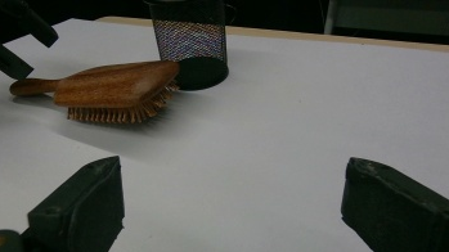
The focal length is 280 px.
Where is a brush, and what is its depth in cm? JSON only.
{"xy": [119, 93], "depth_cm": 25.1}
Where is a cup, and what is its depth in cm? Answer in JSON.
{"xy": [188, 21], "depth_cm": 27.6}
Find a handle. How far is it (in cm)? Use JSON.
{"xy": [25, 86], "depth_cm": 33.5}
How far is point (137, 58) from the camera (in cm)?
41.8
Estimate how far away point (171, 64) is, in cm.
26.3
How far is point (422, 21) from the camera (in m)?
1.316
